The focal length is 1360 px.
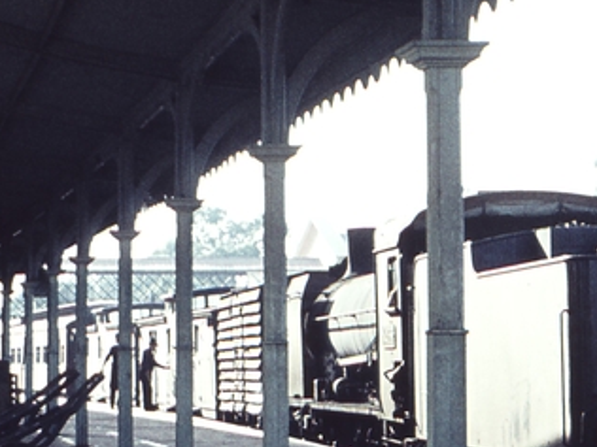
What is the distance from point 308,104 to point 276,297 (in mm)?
2911

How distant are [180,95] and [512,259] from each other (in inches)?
136

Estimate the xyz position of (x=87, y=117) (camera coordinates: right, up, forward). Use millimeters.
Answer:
(-2250, 1129, 14559)

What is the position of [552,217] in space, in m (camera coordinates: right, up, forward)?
(2.73, 0.05, 14.98)

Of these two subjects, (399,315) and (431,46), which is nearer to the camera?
(431,46)

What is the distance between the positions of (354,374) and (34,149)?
199 inches

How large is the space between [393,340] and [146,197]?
4.12 meters

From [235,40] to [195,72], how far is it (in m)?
1.11

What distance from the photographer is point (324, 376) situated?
20279 mm

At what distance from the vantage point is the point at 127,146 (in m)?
15.0

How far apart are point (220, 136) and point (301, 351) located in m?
8.73

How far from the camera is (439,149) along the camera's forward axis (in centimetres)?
714

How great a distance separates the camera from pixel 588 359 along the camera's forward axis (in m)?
10.4

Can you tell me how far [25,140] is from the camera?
52.8 feet

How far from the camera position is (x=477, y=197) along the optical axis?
14720mm

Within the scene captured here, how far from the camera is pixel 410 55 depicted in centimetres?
709

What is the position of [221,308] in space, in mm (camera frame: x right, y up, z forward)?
(-1496, -1662, 26598)

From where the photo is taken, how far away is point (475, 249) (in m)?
13.0

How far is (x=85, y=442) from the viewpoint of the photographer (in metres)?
19.6

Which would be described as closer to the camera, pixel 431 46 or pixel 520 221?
pixel 431 46
